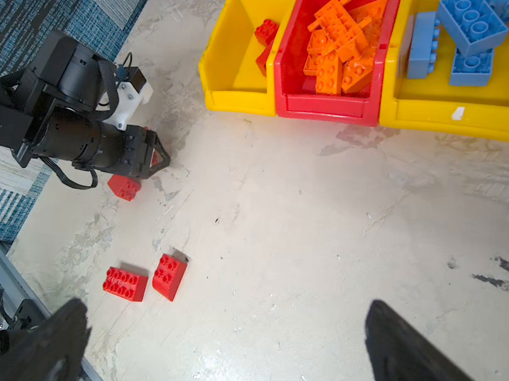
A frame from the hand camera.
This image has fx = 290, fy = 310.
**Question:** With respect to the gripper, is the small red lego located at <170, 271> located on the left or on the right?
**Answer:** Left

**Question:** you're the gripper. is the yellow bin located at <500, 111> less than 140 millimetres from your fingertips? (yes/no)
**Answer:** No

**Question:** How far does the camera sit from the small red lego located at <170, 271>, in millimeters?
**Answer:** 376 millimetres

